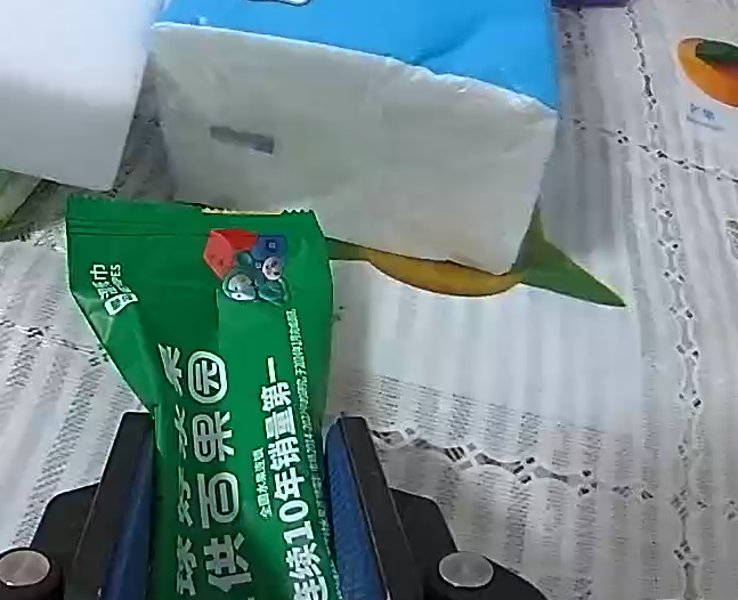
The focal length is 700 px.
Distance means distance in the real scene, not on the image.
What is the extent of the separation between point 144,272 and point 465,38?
81 millimetres

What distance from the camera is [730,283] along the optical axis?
187mm

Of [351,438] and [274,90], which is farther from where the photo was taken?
[274,90]

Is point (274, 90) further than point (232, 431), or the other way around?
point (274, 90)

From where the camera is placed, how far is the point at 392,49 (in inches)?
5.25

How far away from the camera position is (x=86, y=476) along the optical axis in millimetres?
129

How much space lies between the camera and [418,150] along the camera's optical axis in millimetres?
148

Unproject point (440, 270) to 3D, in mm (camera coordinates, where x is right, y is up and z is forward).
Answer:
(18, 7, 173)

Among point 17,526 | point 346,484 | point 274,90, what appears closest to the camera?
point 346,484

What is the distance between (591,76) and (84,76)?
17.7 centimetres

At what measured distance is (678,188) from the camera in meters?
0.207

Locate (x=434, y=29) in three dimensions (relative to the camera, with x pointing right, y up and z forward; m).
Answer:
(0.015, 0.056, 0.138)

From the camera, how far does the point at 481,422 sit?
0.494 feet

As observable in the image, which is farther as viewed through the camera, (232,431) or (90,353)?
(90,353)

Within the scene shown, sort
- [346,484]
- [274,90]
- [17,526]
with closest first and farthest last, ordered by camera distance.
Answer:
[346,484]
[17,526]
[274,90]

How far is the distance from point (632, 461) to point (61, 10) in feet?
0.524

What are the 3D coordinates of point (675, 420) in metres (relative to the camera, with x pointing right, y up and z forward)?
(0.075, -0.029, 0.158)

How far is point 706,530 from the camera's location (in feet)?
0.466

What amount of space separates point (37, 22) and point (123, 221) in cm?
4.7

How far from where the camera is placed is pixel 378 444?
0.472 feet

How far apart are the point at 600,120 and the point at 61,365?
180mm

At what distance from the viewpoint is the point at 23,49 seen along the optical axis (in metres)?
0.119

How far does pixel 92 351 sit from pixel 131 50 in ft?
0.216
